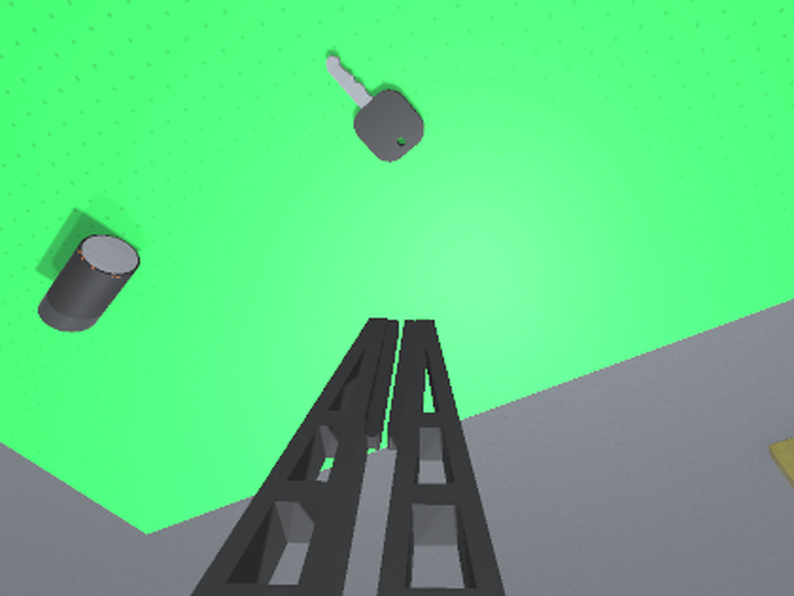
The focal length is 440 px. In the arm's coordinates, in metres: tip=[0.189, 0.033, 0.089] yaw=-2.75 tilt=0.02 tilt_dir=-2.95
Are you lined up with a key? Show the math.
Key: at (380, 116)
Where the gripper would land: (424, 152)
Error right in the image ≈ -0.019 m
Error up in the image ≈ 0.017 m
Image right, in the arm's axes = (cos(yaw), sin(yaw)) = (cos(-2.75), sin(-2.75)) = (-0.924, -0.382)
Image up, in the arm's axes = (-sin(yaw), cos(yaw)) = (0.382, -0.924)
Move = error right * image right + error up * image up = -0.019 * (-0.924, -0.382) + 0.017 * (0.382, -0.924) = (0.024, -0.008) m
New position = tip + move = (0.189, 0.033) + (0.024, -0.008) = (0.213, 0.025) m
Distance to move = sqrt(0.024^2 + (-0.008)^2) = 0.025 m
Lined up (within 0.02 m)? 0.025 >= 0.02, so no
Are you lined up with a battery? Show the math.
Battery: at (87, 282)
Where the gripper would land: (424, 152)
Error right in the image ≈ -0.160 m
Error up in the image ≈ -0.056 m
Image right, in the arm's axes = (cos(yaw), sin(yaw)) = (cos(-2.75), sin(-2.75)) = (-0.924, -0.382)
Image up, in the arm's axes = (-sin(yaw), cos(yaw)) = (0.382, -0.924)
Move = error right * image right + error up * image up = -0.160 * (-0.924, -0.382) + (-0.056) * (0.382, -0.924) = (0.126, 0.113) m
New position = tip + move = (0.189, 0.033) + (0.126, 0.113) = (0.315, 0.146) m
Distance to move = sqrt(0.126^2 + 0.113^2) = 0.169 m
Lined up (within 0.02 m)? 0.169 >= 0.02, so no
